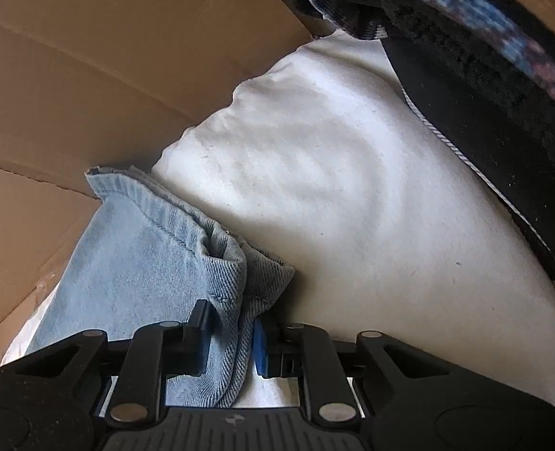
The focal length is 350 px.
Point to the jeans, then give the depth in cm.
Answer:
[164, 256], 16.9 cm

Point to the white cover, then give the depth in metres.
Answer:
(359,189), 0.135 metres

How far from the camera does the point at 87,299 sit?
0.769 feet

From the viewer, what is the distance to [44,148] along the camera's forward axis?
0.21 meters

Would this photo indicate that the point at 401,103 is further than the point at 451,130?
Yes

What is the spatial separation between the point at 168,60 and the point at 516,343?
220 mm

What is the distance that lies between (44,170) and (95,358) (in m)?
0.22

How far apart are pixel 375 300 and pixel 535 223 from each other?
0.201ft

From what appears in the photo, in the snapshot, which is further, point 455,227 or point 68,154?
point 68,154

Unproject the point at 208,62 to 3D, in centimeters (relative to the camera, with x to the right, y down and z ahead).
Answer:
(-4.1, -10.2, 19.9)

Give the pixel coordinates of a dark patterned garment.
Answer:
(479, 60)

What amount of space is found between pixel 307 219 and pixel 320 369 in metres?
0.08

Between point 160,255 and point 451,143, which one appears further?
point 160,255

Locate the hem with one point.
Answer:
[223, 279]

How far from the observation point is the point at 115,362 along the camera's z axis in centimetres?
7.7

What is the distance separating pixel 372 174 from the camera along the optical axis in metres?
0.13

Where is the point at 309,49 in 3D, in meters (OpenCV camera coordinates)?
(0.021, -0.102, 0.186)

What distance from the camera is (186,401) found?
0.415 feet

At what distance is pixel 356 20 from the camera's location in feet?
0.38

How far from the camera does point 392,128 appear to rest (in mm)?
133

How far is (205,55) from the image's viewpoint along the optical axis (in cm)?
19.4
